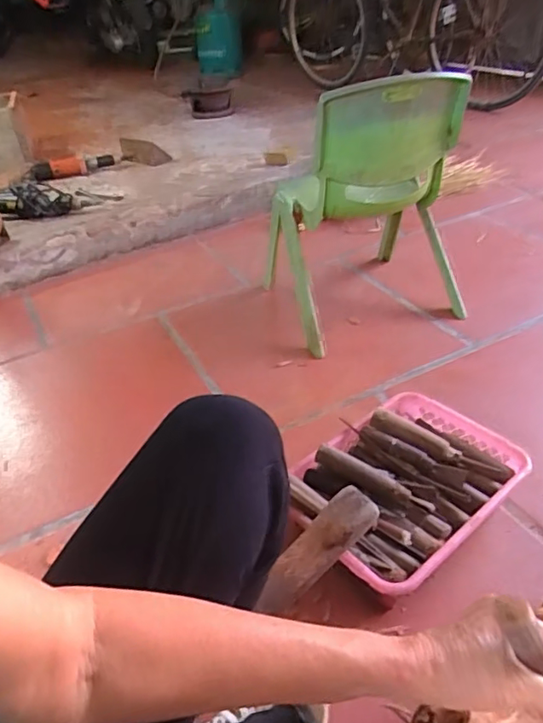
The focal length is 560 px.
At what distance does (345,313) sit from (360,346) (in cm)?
17.2

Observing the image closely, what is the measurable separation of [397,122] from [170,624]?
918mm

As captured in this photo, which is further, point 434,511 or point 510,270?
point 510,270

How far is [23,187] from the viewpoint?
1664 millimetres

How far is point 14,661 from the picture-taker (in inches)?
10.83

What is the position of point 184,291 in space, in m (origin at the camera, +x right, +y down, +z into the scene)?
(-0.222, -0.180, 1.424)

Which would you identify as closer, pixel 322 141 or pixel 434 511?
pixel 434 511

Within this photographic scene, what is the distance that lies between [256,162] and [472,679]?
2.071 meters

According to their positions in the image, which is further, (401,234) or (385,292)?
(401,234)

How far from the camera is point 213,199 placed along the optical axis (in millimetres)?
1737

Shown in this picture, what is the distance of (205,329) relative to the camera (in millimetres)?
1292

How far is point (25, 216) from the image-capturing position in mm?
1717

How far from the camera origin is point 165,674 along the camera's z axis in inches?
13.10

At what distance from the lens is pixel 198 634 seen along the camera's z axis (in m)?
0.349

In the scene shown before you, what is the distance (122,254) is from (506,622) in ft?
4.832

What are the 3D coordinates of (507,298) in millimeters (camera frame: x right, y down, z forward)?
(543, -144, 1280)

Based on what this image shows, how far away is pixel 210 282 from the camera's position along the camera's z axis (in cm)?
146.1

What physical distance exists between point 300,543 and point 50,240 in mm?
1186

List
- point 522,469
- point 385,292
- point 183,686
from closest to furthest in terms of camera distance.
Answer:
point 183,686, point 522,469, point 385,292

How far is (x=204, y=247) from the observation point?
1.632 m

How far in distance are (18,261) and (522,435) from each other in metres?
1.270

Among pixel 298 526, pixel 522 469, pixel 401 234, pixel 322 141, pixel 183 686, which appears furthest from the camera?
pixel 401 234

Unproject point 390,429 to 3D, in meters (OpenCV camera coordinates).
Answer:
(0.181, 0.103, 0.846)
